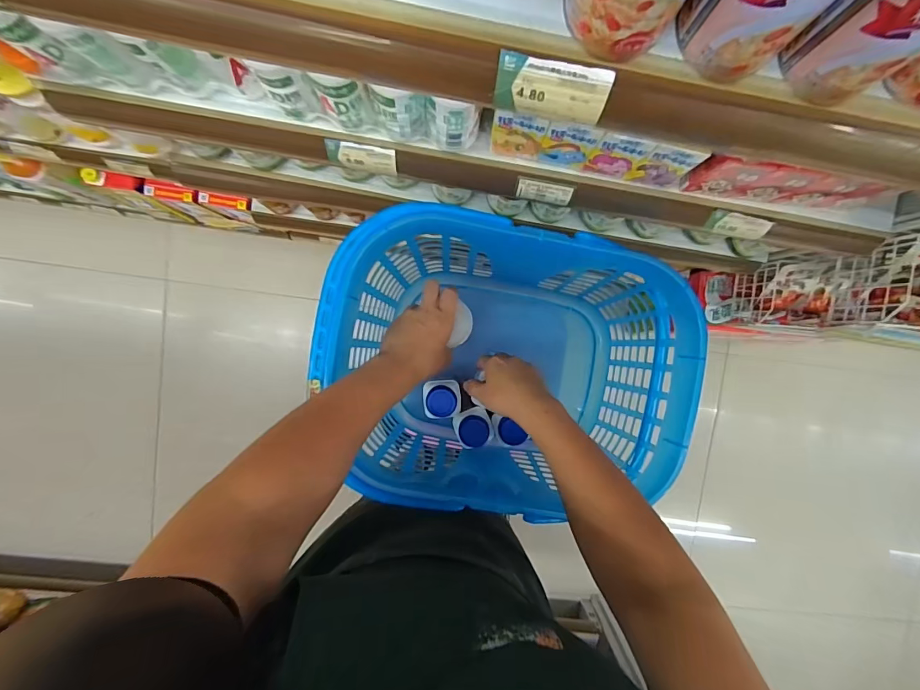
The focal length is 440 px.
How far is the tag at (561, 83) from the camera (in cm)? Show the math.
Endpoints: (496, 79), (608, 99)
True size ≈ 7.2 cm
Size in pixels = √((608 - 496)² + (99 - 79)²) = 114 px
Depth = focal length · true size / size in pixels = 440 · 7.2 / 114 = 27.8 cm
